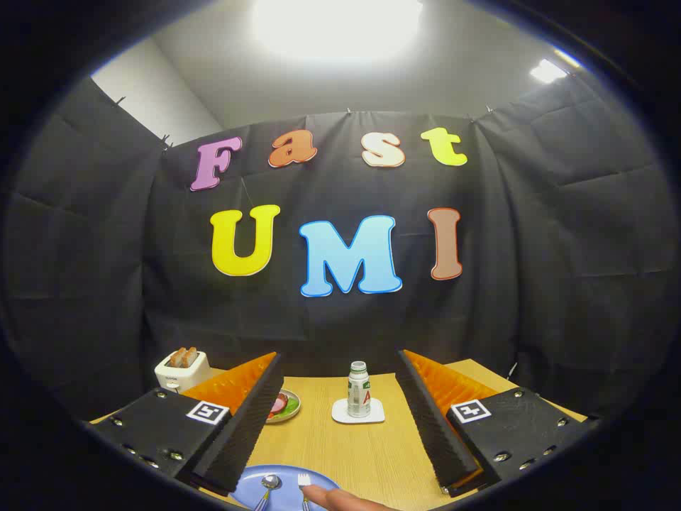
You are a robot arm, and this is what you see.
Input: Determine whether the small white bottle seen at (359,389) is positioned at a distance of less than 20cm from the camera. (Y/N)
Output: N
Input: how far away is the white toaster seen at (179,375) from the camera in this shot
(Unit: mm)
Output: Somewhere near 405mm.
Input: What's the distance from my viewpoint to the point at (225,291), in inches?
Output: About 31.8in from the camera.
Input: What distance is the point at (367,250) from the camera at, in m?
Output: The depth is 0.801m.
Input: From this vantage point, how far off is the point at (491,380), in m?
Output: I'd estimate 0.522m.
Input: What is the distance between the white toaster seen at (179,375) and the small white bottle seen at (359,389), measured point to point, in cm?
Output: Approximately 45.9cm.
